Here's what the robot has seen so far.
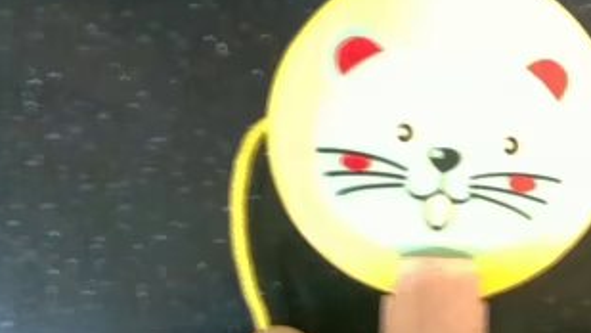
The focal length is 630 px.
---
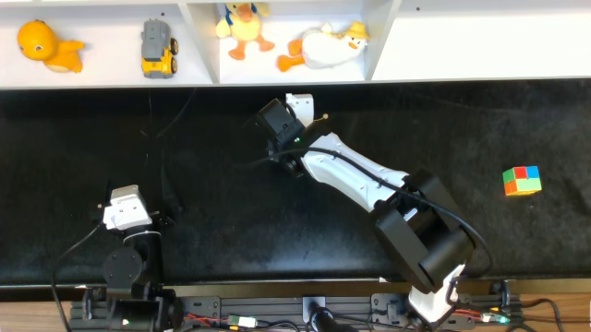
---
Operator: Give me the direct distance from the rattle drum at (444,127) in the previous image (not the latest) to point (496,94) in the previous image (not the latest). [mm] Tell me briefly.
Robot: Approximately 9 millimeters.
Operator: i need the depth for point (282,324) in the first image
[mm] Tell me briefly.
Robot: 99 millimeters.
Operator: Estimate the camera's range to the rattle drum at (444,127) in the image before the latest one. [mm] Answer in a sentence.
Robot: The camera is 86 millimeters from the rattle drum at (444,127) in the image before the latest one.
